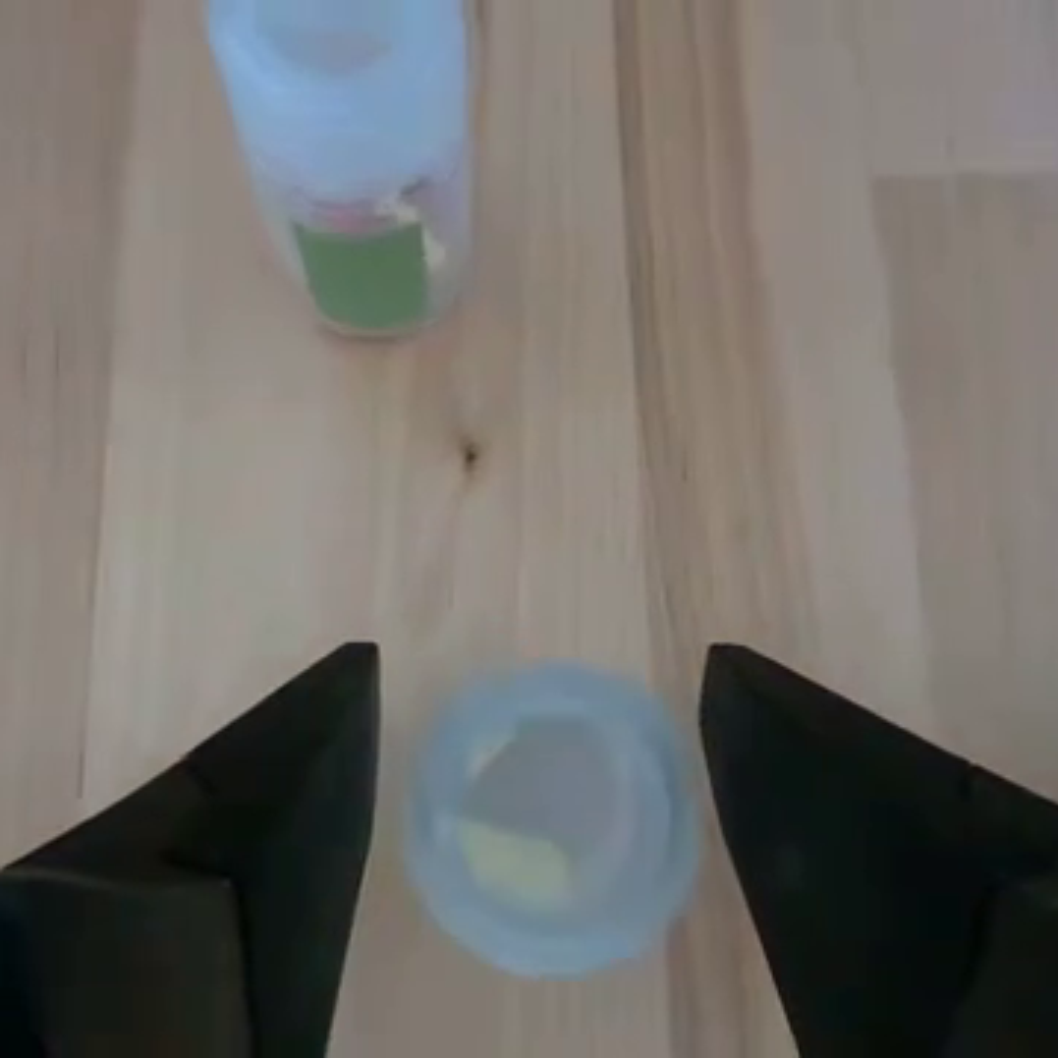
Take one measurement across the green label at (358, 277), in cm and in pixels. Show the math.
Real size ≈ 1.9 cm
Opposite edges: (308, 279), (426, 276)
Size in the image = √((426 − 308)² + (279 − 276)²) = 118 px
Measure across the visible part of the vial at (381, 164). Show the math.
Real size ≈ 3.1 cm
Opposite edges: (249, 167), (470, 162)
Size in the image = √((470 − 249)² + (167 − 162)²) = 221 px
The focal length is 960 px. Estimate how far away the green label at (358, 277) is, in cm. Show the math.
Distance from the camera = focal length × real size / size in the image = 960 × 1.9 / 118 = 15.5 cm
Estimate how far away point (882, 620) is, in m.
0.163
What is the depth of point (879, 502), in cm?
16.7
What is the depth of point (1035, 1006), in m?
0.054
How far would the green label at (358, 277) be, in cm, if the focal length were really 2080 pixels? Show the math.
Distance from the camera = focal length × real size / size in the image = 2080 × 1.9 / 118 = 33.5 cm
